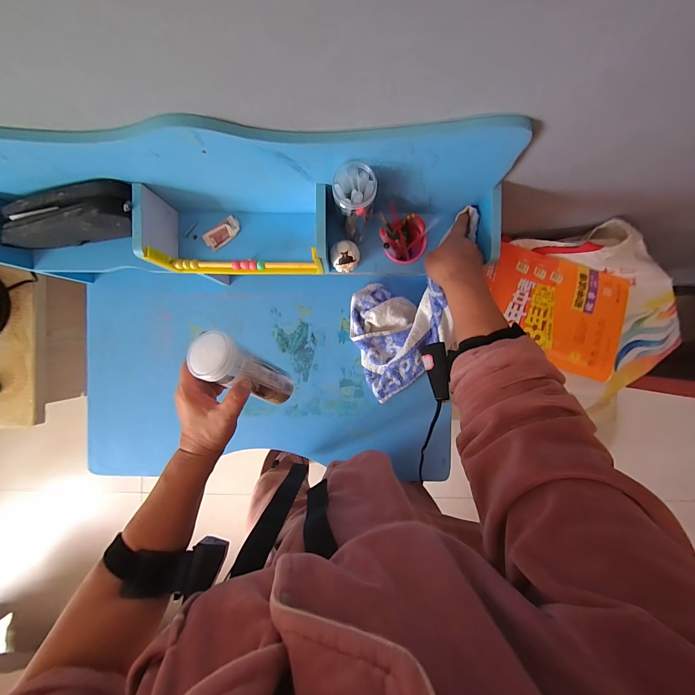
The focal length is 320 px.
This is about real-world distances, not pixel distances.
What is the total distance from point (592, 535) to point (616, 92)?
4.390 feet

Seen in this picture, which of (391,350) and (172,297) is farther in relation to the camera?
(172,297)

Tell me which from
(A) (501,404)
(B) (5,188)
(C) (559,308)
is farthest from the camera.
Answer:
(C) (559,308)

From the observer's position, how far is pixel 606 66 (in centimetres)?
94.3

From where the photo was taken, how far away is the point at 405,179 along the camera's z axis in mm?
416

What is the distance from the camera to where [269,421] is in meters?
0.672

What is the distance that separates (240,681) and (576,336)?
29.40 inches

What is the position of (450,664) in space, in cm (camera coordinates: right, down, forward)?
(5.4, 16.5, 16.8)

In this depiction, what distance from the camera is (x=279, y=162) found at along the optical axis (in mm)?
390

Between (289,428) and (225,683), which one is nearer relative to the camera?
(225,683)

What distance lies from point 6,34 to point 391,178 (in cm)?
46.6

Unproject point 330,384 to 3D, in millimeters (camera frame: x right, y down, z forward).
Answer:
(-35, 76, 666)

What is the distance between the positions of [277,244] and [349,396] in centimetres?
32.5

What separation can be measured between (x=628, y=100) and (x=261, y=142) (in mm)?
1201

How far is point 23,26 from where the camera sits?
0.367 meters

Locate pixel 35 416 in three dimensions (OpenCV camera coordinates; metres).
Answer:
(-0.730, 0.161, 0.757)

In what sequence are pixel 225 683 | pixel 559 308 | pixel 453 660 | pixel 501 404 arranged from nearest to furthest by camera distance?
pixel 225 683, pixel 453 660, pixel 501 404, pixel 559 308

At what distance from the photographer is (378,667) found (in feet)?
0.479

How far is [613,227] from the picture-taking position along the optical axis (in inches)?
23.65

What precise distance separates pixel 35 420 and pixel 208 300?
0.520 metres

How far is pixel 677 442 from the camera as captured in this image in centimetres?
157.5

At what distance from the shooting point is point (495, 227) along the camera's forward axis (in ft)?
1.446

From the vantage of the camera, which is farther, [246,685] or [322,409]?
[322,409]
